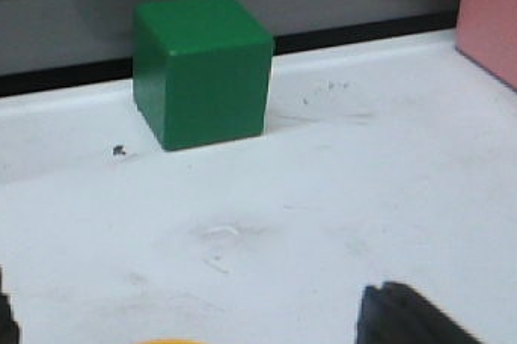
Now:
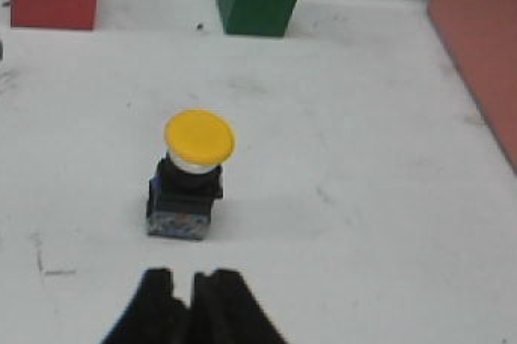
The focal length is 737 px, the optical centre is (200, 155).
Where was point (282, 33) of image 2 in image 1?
[259, 127]
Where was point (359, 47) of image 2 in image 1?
[387, 120]
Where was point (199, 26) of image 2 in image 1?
[117, 149]
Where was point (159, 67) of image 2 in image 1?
[57, 238]
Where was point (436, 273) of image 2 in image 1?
out of view
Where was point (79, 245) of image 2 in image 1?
out of view
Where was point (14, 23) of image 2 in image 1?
out of view
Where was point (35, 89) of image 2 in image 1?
out of view
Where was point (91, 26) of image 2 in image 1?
out of view
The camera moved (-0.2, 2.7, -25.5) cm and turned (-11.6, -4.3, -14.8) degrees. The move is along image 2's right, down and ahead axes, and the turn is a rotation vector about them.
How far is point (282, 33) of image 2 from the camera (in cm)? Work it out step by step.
In image 1: (259, 127)
Lens distortion: small
Without the rotation = (259, 127) rotated by (11.6, 4.3, 14.8) degrees = (342, -1)
Disparity in x = 342 − 282 = 60 px
Pixels from centre = 342 − 200 = 142 px
Depth = (focal length × move right − pixels from centre × move ahead) / disparity = (737 × (-0.2) − 142 × (-25.5)) / 60 = (-147.4 − (-3621)) / 60 = 3473.6 / 60 = 57.9 cm
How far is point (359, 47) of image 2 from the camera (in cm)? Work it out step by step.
In image 1: (387, 120)
Lens distortion: small
Without the rotation = (387, 120) rotated by (11.6, 4.3, 14.8) degrees = (475, 25)
Disparity in x = 475 − 359 = 116 px
Pixels from centre = 475 − 200 = 275 px
Depth = (focal length × move right − pixels from centre × move ahead) / disparity = (737 × (-0.2) − 275 × (-25.5)) / 116 = (-147.4 − (-7012.5)) / 116 = 6865.1 / 116 = 59.2 cm
